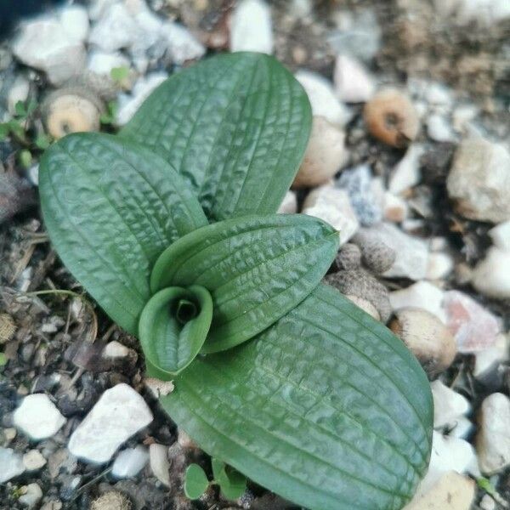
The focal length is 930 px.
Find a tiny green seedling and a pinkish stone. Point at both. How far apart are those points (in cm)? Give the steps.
Tiny green seedling: pixel (220, 478), depth ≈ 20.8 cm
Pinkish stone: pixel (470, 322), depth ≈ 25.7 cm
Difference across the image ≈ 7.4 cm
Depth difference = 25.7 − 20.8 = 4.9 cm
Total distance = √(difference across the image² + depth difference²) = √(7.4² + 4.9²) = 8.9 cm
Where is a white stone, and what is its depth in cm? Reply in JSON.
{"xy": [110, 424], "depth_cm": 22.1}
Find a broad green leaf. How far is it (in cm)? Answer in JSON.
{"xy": [114, 217], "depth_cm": 21.7}
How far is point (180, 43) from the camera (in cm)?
27.8
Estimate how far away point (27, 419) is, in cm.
22.4
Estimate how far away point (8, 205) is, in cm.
23.9
